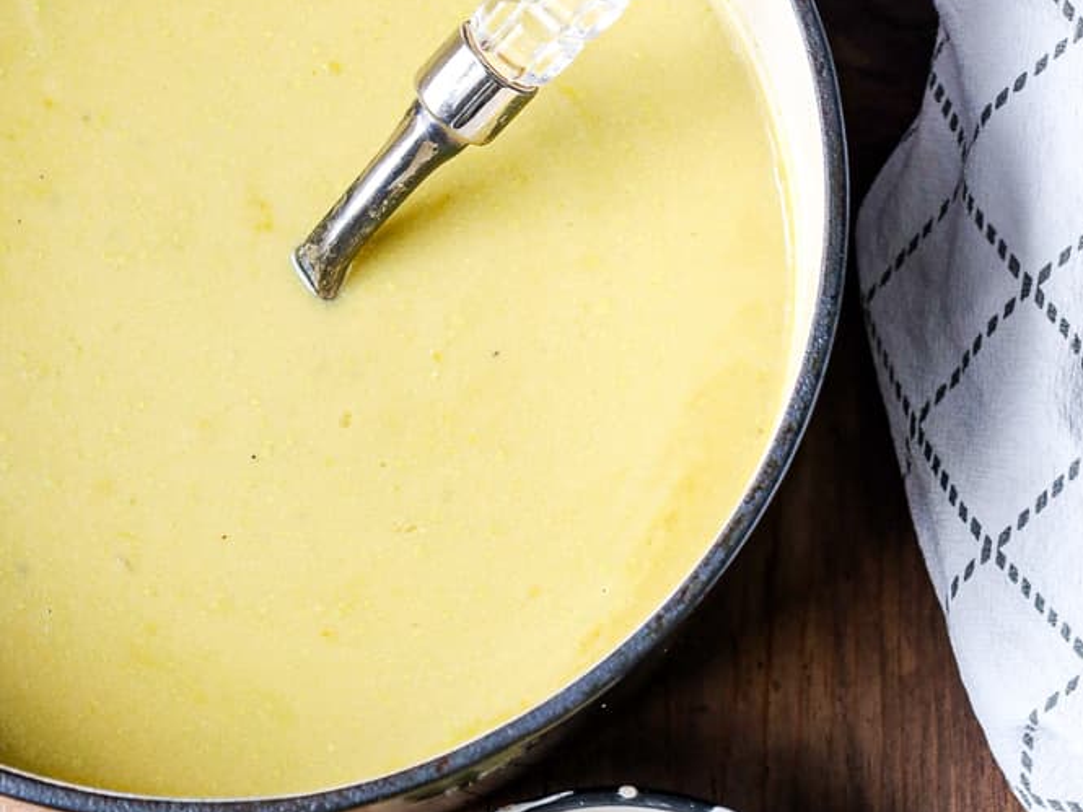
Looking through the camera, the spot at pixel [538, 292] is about 62.2 centimetres away.
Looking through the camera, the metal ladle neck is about 59.2 centimetres away.
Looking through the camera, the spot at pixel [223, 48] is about 62.2 centimetres away.
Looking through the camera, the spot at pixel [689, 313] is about 62.4 centimetres away.
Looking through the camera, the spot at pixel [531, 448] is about 61.8 centimetres away.
